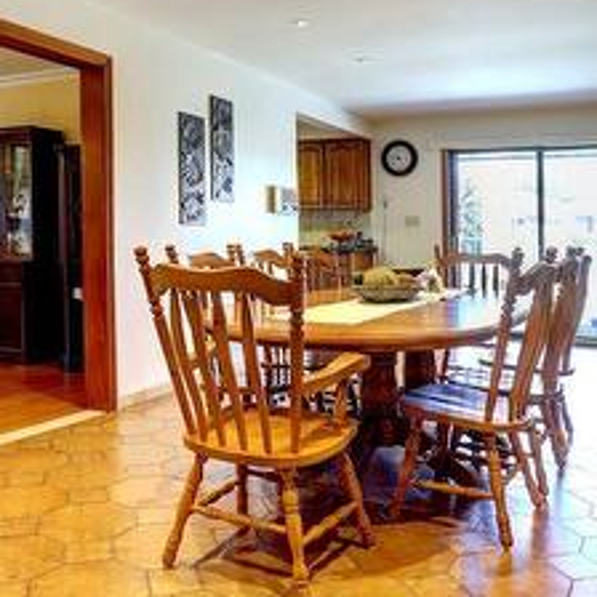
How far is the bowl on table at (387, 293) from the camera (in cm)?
333.7
